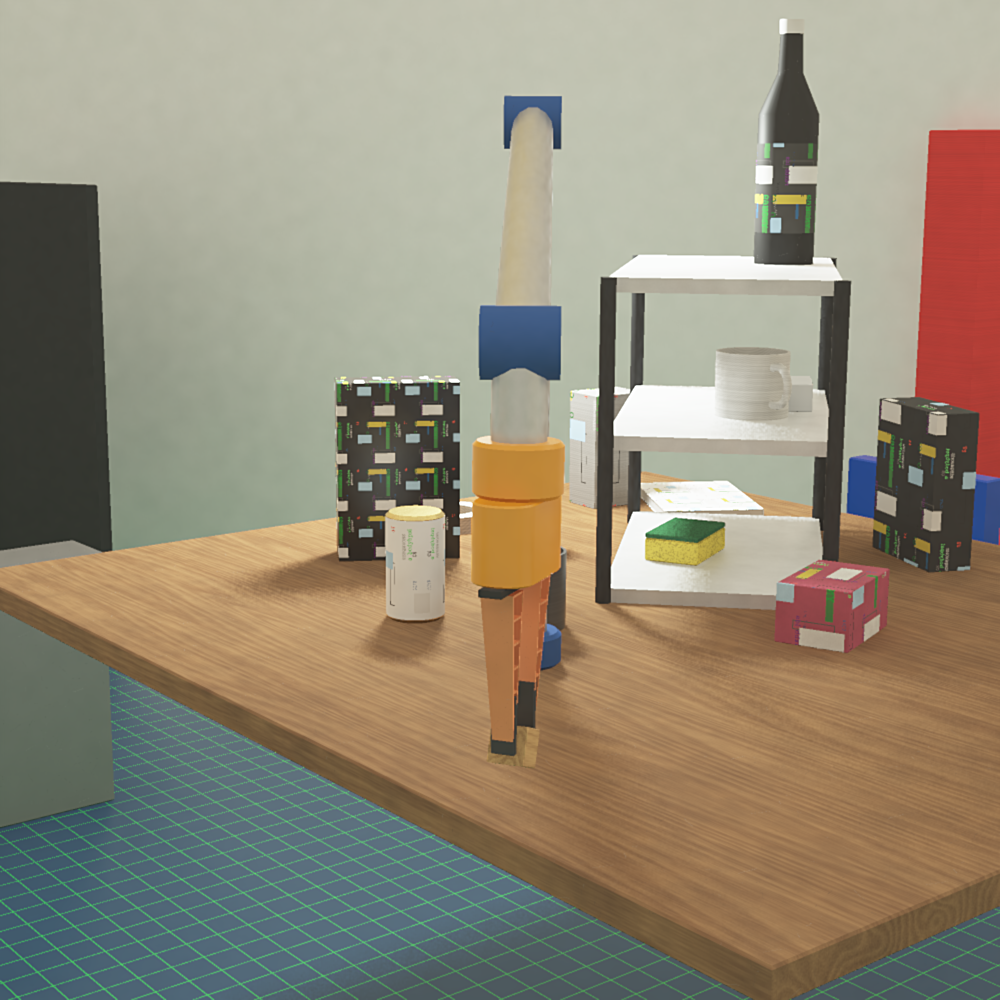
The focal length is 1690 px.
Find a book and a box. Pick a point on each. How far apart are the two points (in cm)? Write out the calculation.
Book: at (698, 498), depth ≈ 250.6 cm
Box: at (925, 483), depth ≈ 212.5 cm
Offset in the image plane ≈ 24.1 cm
Depth offset = 250.6 - 212.5 = 38.1 cm
Distance = √(offset in the image plane² + depth offset²) = √(24.1² + 38.1²) = 45.1 cm
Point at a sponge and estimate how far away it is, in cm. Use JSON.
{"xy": [684, 541], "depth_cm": 208.4}
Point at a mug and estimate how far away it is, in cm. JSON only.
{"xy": [752, 383], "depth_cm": 204.6}
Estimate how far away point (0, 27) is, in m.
5.20
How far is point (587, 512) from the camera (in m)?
2.48
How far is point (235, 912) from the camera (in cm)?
297.9
